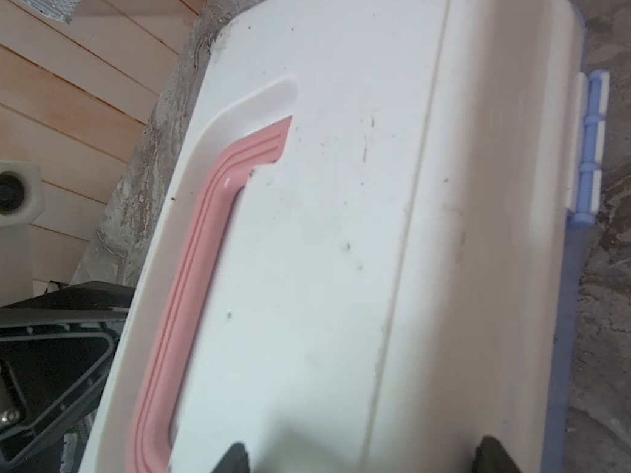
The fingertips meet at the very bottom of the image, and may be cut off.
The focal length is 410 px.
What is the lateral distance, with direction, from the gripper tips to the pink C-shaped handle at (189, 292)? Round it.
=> 6 centimetres to the left
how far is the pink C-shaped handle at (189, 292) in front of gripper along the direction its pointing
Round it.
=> 6 centimetres
